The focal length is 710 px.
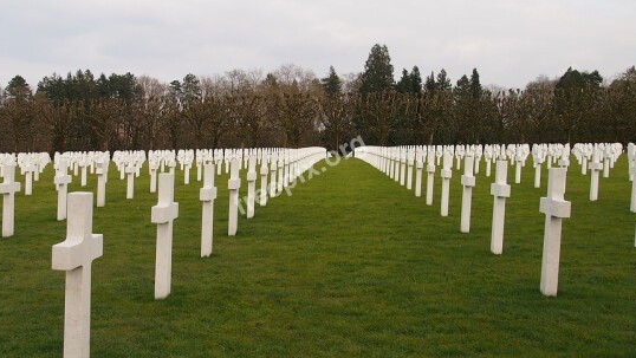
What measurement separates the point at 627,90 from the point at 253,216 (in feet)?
172

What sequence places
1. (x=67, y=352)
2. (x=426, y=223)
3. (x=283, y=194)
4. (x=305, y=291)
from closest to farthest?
(x=67, y=352), (x=305, y=291), (x=426, y=223), (x=283, y=194)

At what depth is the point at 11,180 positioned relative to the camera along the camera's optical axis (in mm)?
11517

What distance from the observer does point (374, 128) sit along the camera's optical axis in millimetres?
64542

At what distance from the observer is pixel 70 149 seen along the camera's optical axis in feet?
181

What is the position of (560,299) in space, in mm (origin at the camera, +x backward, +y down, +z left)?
(-6546, 1133, -2283)

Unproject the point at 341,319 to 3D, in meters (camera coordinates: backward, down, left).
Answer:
(-5.97, 1.20, -0.20)

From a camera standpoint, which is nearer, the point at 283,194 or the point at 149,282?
the point at 149,282

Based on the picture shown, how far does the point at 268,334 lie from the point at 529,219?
8215 millimetres

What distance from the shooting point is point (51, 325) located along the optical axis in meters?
5.93

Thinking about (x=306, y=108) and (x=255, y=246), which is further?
(x=306, y=108)

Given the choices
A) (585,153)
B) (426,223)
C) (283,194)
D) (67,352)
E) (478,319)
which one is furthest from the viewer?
(585,153)

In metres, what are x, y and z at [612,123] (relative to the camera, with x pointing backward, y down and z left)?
(-49.27, -3.89, -20.68)

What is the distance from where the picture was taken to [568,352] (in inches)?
196

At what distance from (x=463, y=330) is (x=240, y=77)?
74.5 metres

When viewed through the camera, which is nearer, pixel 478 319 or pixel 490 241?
pixel 478 319

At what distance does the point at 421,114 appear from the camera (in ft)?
214

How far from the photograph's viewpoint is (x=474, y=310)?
6.24 metres

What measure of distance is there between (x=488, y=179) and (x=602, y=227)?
12.1m

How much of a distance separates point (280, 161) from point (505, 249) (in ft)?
39.9

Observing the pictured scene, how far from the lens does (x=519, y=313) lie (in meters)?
6.08

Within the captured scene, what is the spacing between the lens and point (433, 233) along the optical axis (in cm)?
1109

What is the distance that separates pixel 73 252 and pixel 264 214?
9751 millimetres
